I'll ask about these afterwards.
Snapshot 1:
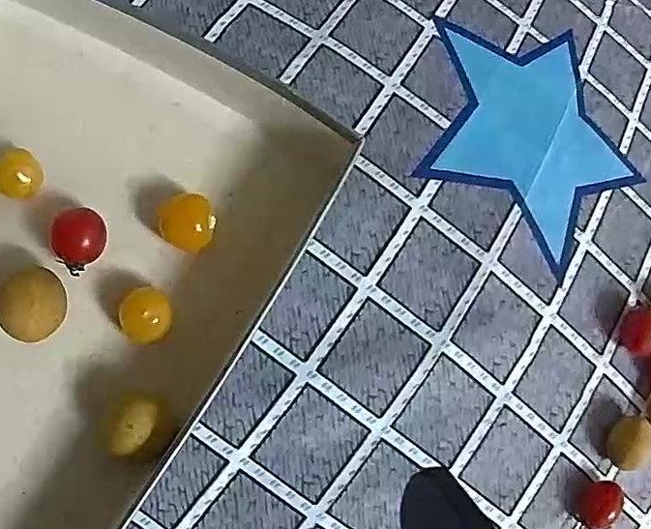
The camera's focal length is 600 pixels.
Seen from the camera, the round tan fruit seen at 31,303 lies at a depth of 0.189 m.
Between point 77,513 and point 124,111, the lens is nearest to point 77,513.
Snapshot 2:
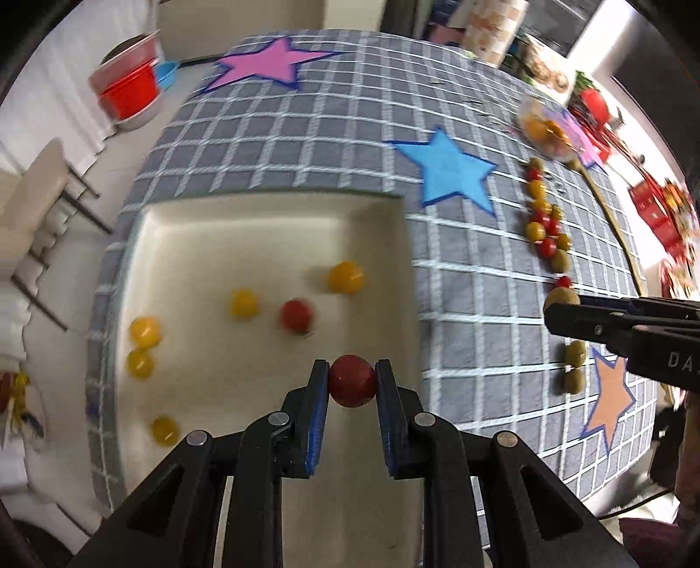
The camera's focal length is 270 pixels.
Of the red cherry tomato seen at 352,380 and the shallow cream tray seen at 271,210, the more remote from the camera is the shallow cream tray.
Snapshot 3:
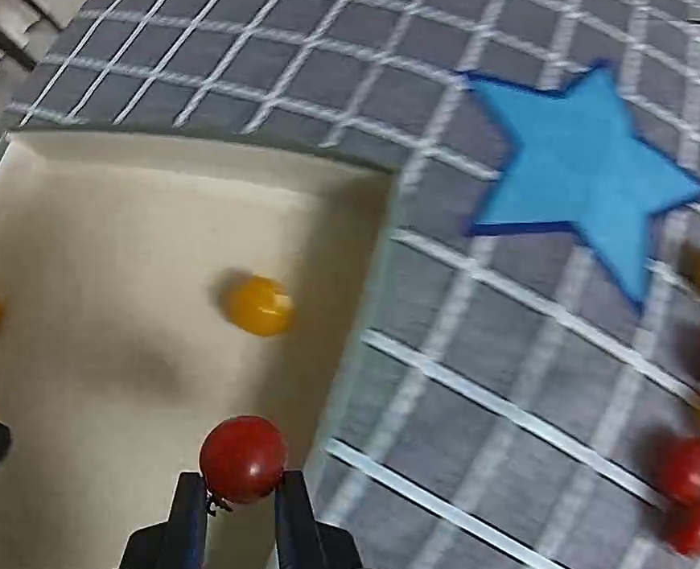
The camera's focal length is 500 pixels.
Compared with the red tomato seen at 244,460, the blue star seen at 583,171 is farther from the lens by 0.091 m.
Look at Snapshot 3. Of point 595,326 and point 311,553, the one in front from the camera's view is point 311,553.
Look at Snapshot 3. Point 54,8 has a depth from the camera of 1.135 m.
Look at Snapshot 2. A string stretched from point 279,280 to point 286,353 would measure 0.052 m.
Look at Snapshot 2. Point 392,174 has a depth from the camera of 0.227 m.
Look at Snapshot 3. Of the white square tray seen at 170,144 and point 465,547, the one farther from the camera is the white square tray seen at 170,144.
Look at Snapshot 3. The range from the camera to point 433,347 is 0.181 m.
